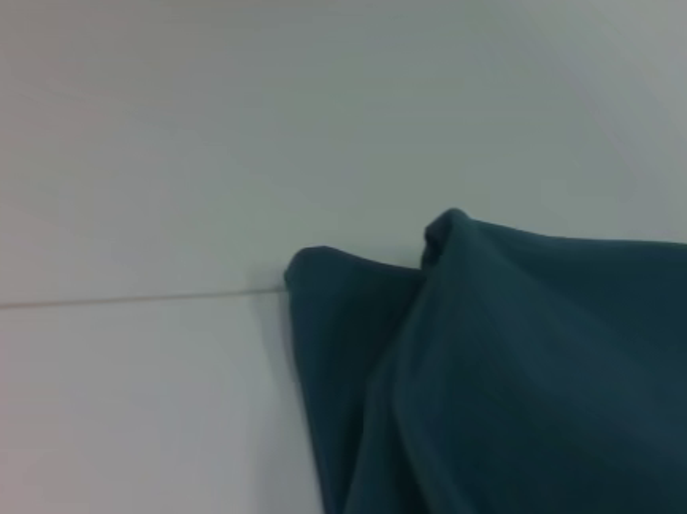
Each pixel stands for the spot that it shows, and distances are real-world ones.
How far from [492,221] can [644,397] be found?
104 mm

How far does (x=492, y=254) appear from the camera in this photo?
14.55 inches

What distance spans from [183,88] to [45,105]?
0.063m

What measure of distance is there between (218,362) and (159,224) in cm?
7.4

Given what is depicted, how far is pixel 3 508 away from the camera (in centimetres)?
24.6

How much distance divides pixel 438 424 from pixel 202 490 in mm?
74

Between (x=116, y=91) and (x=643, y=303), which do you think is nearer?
(x=643, y=303)

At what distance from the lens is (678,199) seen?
0.432m

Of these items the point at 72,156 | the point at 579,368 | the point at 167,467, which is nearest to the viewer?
the point at 167,467

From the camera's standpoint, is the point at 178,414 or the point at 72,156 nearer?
the point at 178,414

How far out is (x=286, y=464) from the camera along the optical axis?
0.895 ft

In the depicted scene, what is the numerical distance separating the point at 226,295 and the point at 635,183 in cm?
20.9

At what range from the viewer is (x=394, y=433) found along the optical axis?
0.283 m

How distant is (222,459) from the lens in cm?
27.1

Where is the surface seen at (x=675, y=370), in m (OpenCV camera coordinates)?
(0.114, 0.039, 0.332)

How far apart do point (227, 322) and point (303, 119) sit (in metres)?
0.146

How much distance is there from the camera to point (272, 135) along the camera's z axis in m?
0.418

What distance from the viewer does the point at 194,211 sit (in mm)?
363

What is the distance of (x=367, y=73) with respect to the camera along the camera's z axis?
484 mm

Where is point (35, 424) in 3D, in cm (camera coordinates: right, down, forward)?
(-8.5, 4.6, 27.0)

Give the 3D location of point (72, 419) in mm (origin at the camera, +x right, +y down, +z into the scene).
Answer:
(-76, 46, 273)

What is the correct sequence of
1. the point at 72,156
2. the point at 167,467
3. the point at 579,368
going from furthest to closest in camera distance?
1. the point at 72,156
2. the point at 579,368
3. the point at 167,467

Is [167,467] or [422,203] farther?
[422,203]
